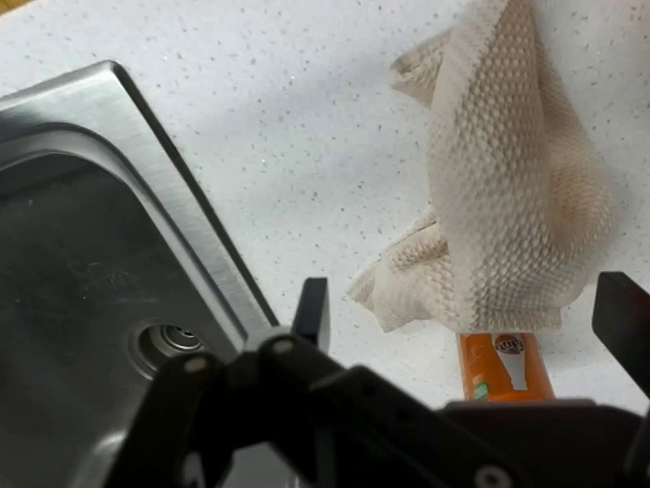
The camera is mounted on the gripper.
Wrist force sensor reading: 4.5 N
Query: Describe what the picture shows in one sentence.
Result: A robot gripper is above a speckled white countertop with a crumpled beige towel partly covering an orange can, next to a stainless steel sink.
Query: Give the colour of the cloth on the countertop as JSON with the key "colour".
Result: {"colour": "beige"}
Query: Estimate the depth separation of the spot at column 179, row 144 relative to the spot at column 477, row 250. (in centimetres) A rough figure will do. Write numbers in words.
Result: Eight centimetres.
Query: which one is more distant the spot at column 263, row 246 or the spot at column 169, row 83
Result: The spot at column 263, row 246.
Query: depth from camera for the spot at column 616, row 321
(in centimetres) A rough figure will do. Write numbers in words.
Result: Fourteen centimetres.
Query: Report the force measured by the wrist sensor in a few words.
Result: 4.5 N
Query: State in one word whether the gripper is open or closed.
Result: Open
